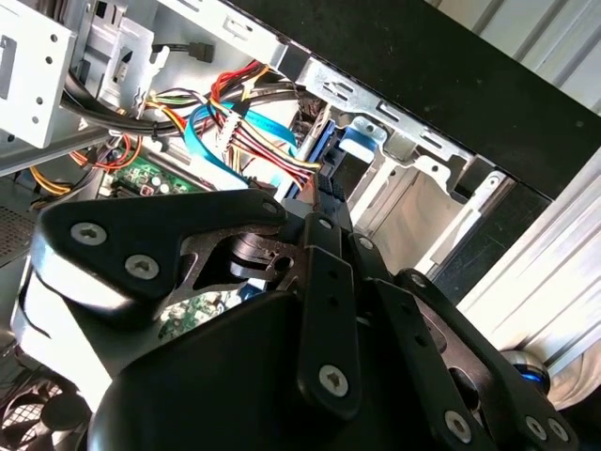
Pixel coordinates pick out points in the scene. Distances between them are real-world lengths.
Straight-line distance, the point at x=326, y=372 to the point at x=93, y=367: 42mm.
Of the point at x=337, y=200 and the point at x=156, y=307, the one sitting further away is the point at x=337, y=200.
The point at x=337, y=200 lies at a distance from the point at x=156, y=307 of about 97mm.
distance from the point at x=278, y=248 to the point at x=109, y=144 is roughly 268mm
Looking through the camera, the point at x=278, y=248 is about 112mm away.
